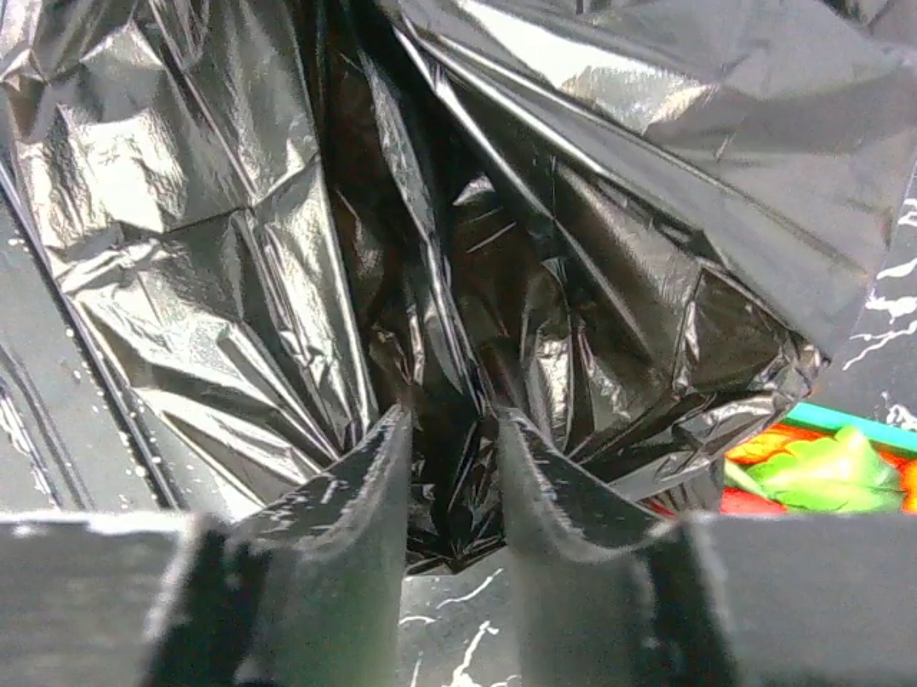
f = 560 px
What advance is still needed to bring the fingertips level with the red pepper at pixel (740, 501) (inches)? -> 3.0 in
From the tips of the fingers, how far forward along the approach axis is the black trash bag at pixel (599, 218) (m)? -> 0.042 m
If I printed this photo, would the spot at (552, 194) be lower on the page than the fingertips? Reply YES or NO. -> NO
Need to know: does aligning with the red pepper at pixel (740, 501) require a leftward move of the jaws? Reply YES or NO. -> NO
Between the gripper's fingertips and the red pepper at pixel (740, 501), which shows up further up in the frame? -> the gripper's fingertips
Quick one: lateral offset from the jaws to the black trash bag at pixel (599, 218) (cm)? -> 3.8 cm to the right
